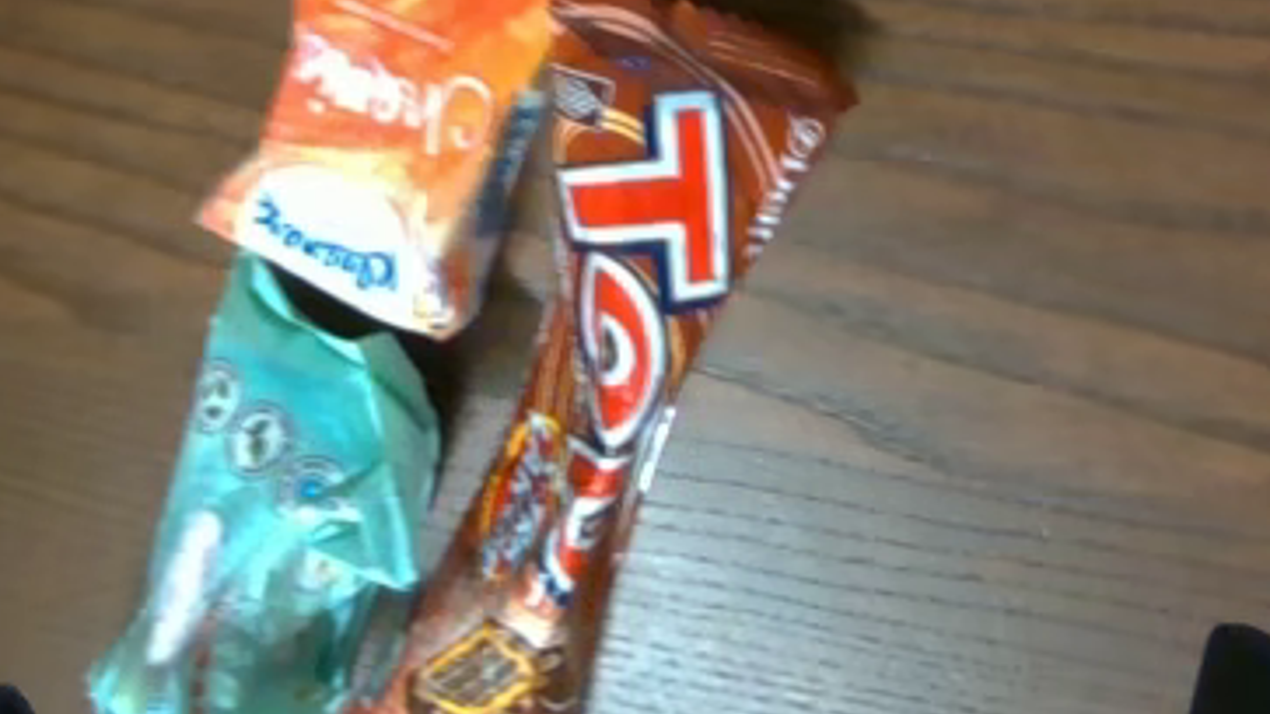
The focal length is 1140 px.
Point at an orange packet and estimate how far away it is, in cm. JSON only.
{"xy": [365, 201], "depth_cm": 19.1}
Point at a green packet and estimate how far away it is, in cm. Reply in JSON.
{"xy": [281, 582], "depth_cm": 21.0}
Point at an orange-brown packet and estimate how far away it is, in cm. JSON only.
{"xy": [690, 103], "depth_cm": 18.0}
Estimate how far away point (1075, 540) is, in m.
0.210
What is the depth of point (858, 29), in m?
0.198
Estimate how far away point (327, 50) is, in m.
0.187
